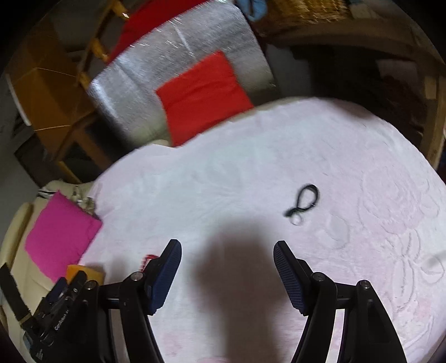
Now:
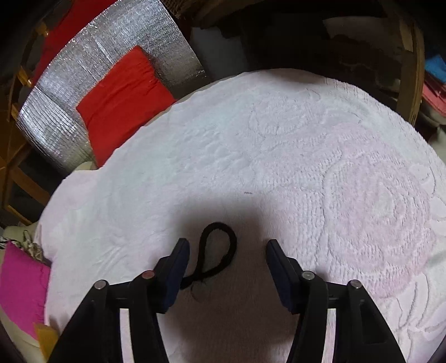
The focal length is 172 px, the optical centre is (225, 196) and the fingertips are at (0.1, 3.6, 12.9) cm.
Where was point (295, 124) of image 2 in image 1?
[351, 143]
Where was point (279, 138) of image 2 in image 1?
[341, 149]
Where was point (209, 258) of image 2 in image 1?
[302, 202]
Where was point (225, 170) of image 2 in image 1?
[312, 162]
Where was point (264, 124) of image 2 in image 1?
[332, 140]
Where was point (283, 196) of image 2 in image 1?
[343, 179]
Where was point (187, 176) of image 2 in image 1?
[286, 161]
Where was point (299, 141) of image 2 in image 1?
[352, 153]
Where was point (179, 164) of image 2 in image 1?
[279, 153]
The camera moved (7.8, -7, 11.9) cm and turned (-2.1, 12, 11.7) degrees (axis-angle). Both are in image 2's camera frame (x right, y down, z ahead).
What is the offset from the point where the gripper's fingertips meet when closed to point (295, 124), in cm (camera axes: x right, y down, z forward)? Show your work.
Match in image 1: (351, 143)
Lens distortion: too large to triangulate
Depth by eye ≈ 17.6 cm
Right of the camera ≈ 8.2 cm
Down from the camera ≈ -8.4 cm
From the fingertips = (right, down, depth) - fingertips = (8.2, -8.4, 17.6) - (0.1, 3.6, 12.9) = (8.1, -12.0, 4.7) cm
Is that point where the fingertips would close? no
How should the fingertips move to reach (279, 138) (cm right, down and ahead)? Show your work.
Match in image 1: (341, 149)
Lens distortion: too large to triangulate
Depth by eye ≈ 17.4 cm
Right of the camera ≈ 5.9 cm
Down from the camera ≈ -6.4 cm
From the fingertips = (right, down, depth) - fingertips = (5.9, -6.4, 17.4) - (0.1, 3.6, 12.9) = (5.8, -10.0, 4.5) cm
Is that point where the fingertips would close? no
